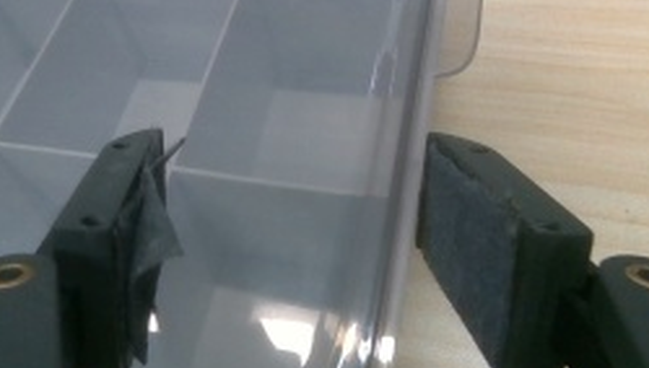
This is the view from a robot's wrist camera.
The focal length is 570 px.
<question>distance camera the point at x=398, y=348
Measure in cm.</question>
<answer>Approx. 17.7 centimetres.</answer>
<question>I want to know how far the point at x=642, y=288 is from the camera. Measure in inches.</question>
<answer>Approx. 2.8 inches.</answer>
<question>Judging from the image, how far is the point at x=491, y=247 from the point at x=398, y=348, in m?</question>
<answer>Approx. 0.102 metres.</answer>
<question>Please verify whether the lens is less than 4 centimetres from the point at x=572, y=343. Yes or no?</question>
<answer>No.</answer>
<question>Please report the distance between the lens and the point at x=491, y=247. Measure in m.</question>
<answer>Approx. 0.084 metres.</answer>
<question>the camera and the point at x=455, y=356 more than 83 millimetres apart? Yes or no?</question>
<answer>Yes.</answer>
